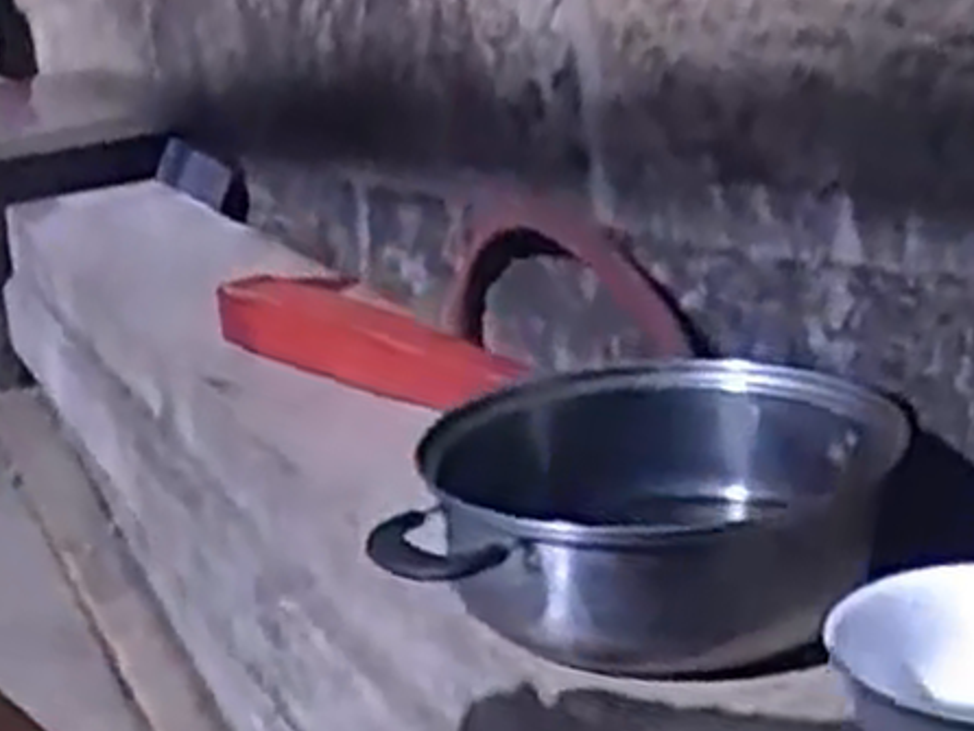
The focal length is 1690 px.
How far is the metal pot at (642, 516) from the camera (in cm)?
80.4
